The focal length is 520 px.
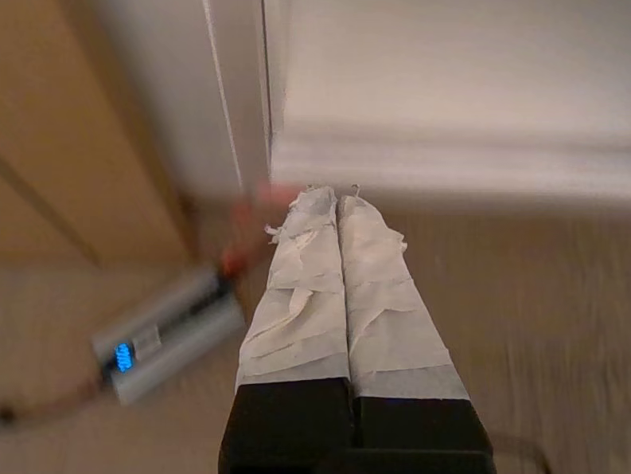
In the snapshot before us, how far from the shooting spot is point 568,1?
3.421 ft

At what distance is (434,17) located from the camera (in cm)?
101.0

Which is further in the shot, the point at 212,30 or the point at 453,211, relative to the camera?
the point at 453,211

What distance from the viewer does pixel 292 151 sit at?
2.897 ft

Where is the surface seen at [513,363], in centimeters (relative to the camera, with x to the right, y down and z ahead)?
(31.0, 19.8, 83.7)

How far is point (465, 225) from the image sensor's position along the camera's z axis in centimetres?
92.5

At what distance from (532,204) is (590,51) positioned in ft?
1.086

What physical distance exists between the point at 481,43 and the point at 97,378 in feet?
2.949

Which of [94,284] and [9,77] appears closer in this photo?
[9,77]

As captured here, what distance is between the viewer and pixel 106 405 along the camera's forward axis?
0.773 m

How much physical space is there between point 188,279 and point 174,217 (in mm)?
147

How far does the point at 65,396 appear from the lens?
2.539 feet

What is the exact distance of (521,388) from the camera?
0.822 m

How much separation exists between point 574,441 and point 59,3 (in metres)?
0.859

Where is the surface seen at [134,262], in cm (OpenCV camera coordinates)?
(-29.3, 4.1, 82.3)

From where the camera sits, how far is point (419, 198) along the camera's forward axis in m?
0.908

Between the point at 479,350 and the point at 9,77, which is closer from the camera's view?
the point at 9,77

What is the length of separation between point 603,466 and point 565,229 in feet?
1.248

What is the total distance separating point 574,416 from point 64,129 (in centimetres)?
80.6

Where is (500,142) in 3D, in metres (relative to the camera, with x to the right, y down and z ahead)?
(0.318, -0.164, 0.915)

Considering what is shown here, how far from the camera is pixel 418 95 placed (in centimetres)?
94.0
